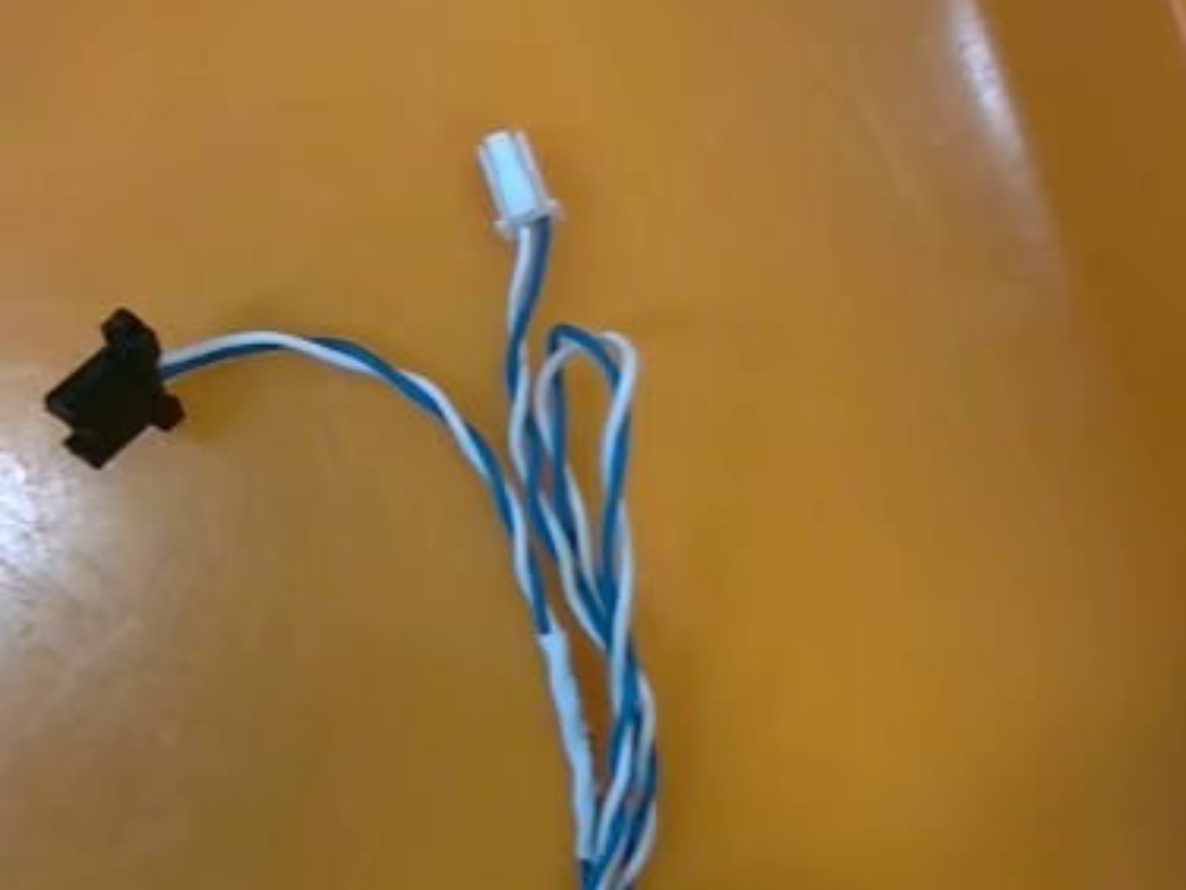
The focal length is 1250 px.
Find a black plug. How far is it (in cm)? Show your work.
Location: (111, 389)
Opposite edges: (54, 419), (160, 361)
Span in the image = √((160 − 54)² + (419 − 361)²) = 121 px
Real span ≈ 1.0 cm
Depth = focal length × real span / span in the image = 1250 × 1.0 / 121 = 10.3 cm
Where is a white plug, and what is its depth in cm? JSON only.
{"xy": [515, 190], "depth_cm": 11.3}
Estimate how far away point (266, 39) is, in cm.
11.6
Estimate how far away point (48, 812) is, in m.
0.13
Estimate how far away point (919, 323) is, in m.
0.12
